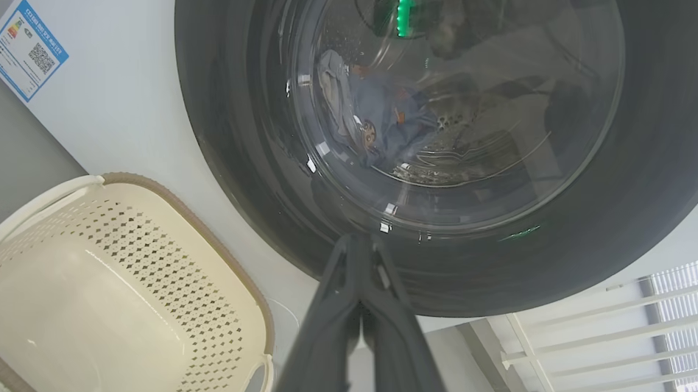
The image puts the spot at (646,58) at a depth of 26.4 centimetres.
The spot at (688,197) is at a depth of 28.6 centimetres.
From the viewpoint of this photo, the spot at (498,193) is 37.5 centimetres away.
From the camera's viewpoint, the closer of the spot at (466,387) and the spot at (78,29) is the spot at (78,29).
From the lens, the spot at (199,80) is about 33.8 centimetres away.
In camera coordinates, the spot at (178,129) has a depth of 40.9 centimetres.
